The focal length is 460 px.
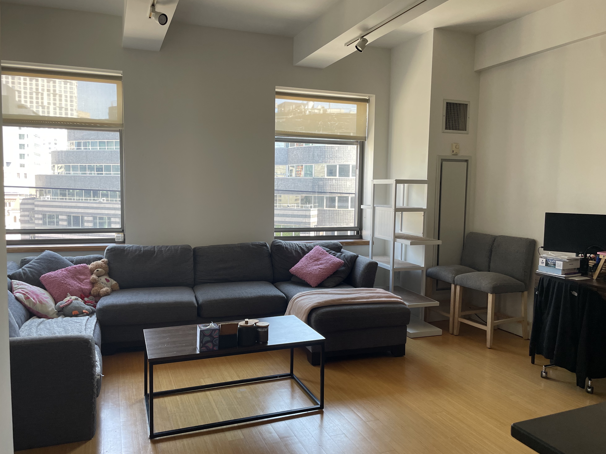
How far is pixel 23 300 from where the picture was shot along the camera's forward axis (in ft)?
10.9

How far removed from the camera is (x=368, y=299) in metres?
3.76

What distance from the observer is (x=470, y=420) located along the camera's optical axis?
2760 millimetres

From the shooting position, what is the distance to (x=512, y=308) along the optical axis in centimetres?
446

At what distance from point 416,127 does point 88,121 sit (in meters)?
3.21

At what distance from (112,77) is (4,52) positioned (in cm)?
86

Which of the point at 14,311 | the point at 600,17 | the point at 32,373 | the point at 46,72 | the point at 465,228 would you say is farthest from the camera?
the point at 465,228

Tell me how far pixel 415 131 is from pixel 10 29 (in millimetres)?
3833

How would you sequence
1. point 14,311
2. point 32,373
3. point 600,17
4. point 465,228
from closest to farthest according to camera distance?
1. point 32,373
2. point 14,311
3. point 600,17
4. point 465,228

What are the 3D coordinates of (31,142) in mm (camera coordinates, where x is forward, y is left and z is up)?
(4227, 2491, 774)

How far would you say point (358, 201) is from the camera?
5412mm

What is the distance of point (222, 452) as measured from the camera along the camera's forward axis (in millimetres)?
2385

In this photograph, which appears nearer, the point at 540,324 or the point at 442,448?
the point at 442,448

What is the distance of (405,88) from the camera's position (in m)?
4.96

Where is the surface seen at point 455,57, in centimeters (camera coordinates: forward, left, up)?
(465, -154, 171)

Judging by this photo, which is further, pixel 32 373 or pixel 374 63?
pixel 374 63

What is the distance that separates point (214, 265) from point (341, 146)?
6.66 feet

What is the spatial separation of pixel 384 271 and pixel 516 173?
68.2 inches

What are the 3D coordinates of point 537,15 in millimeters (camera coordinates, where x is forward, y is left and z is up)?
(4057, -2060, 1858)

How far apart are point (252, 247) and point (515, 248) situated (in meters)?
2.51

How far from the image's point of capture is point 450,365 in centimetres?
364

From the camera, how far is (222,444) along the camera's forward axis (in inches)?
97.1

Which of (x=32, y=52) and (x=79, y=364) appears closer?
(x=79, y=364)
